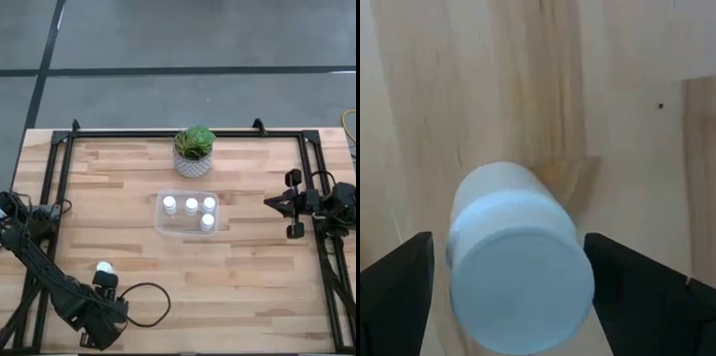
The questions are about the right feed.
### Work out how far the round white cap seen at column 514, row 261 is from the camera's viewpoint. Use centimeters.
Roughly 9.2 cm.

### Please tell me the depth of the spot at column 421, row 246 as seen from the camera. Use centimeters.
Roughly 8.9 cm.

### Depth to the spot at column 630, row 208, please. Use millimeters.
Roughly 174 mm.

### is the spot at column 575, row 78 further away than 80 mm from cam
Yes.

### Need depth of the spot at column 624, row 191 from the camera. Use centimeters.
Roughly 17.1 cm.

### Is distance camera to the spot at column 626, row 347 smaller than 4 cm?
No.

